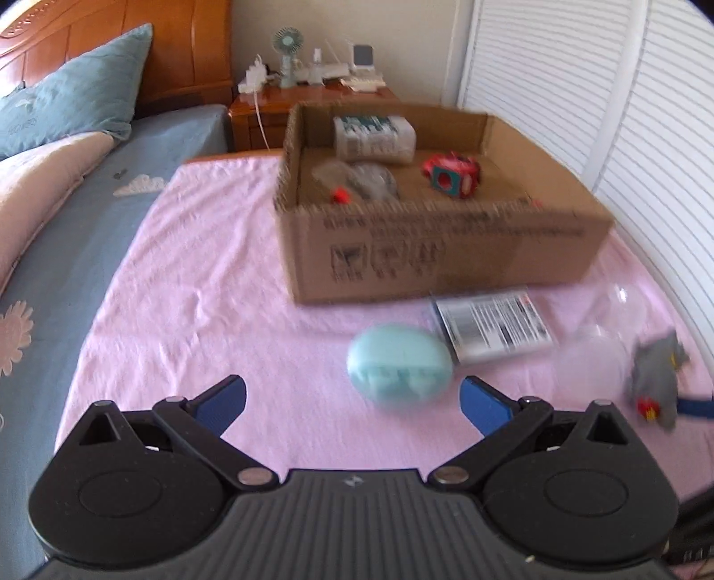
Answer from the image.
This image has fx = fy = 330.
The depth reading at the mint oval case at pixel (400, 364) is 174mm.
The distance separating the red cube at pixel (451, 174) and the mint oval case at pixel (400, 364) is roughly 193mm.
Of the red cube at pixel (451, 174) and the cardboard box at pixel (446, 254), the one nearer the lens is the cardboard box.
